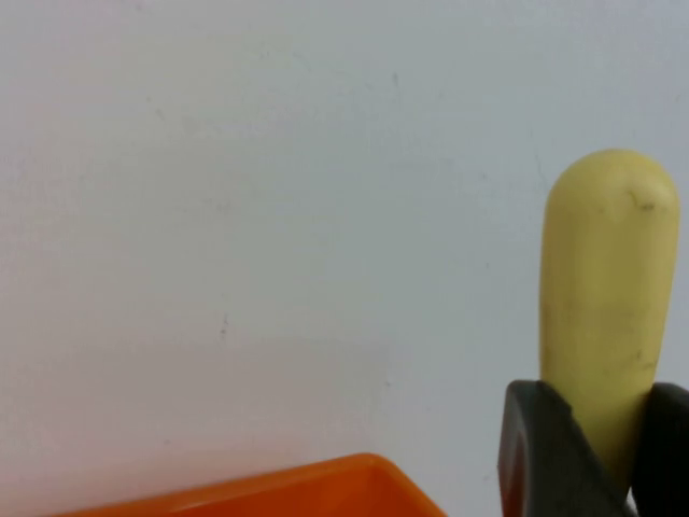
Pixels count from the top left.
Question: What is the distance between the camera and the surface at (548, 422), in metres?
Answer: 0.094

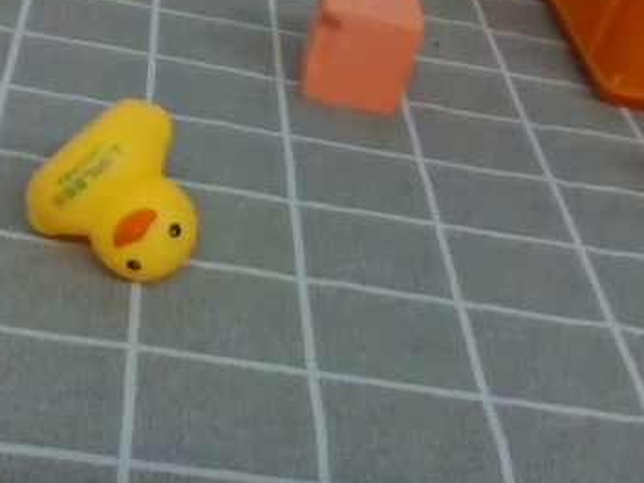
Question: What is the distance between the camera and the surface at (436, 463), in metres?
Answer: 0.274

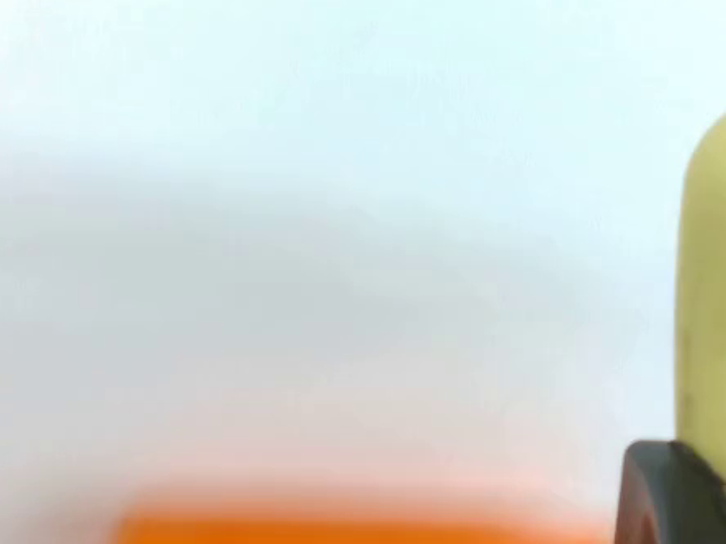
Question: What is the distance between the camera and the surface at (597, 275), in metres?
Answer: 0.360

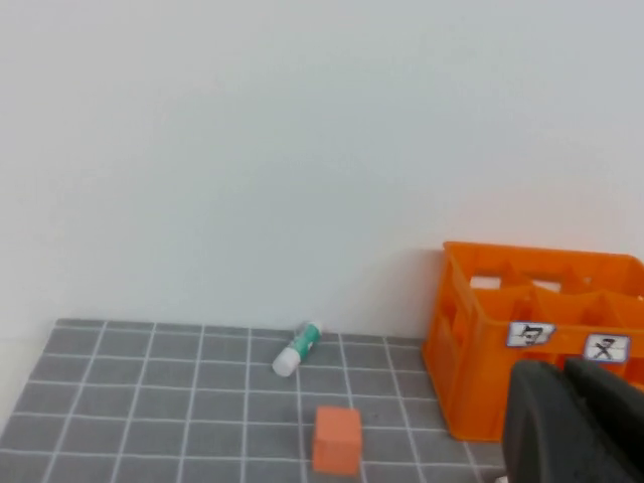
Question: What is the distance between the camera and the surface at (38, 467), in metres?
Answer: 0.462

